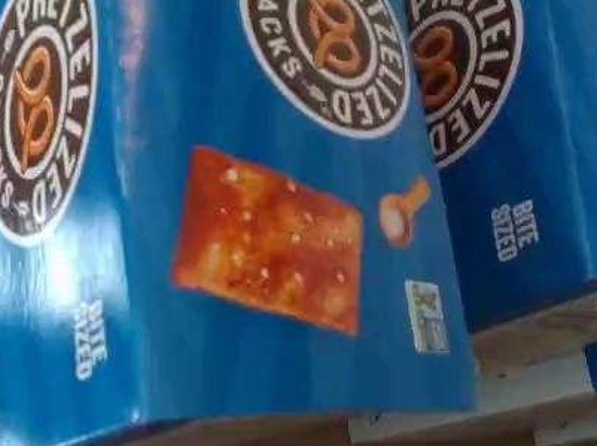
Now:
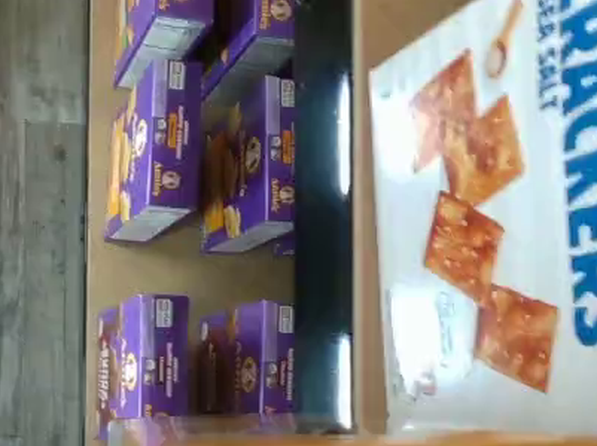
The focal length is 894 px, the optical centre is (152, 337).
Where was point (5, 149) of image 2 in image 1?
out of view
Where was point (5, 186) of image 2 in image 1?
out of view
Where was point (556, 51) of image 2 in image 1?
out of view
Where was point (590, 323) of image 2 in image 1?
out of view
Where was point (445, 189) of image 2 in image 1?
out of view
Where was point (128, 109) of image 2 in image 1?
out of view
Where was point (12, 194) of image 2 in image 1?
out of view
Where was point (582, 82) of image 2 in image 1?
out of view
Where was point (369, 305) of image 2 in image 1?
out of view
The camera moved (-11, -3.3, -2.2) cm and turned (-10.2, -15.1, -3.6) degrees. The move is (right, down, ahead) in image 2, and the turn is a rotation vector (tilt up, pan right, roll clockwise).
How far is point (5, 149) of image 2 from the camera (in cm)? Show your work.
Match in image 1: out of view, so can't triangulate
Depth by eye ≈ 106.3 cm
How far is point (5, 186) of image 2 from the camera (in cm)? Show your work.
Match in image 1: out of view, so can't triangulate
Depth by eye ≈ 105.9 cm
